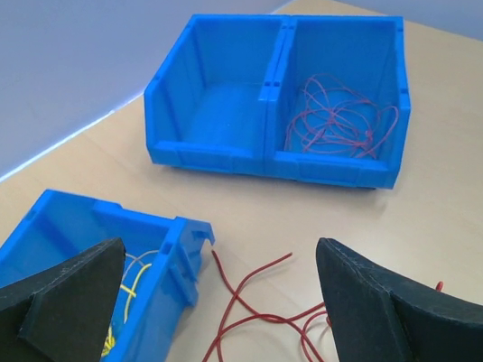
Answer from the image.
the blue bin at (224, 97) width estimate:
29.8 cm
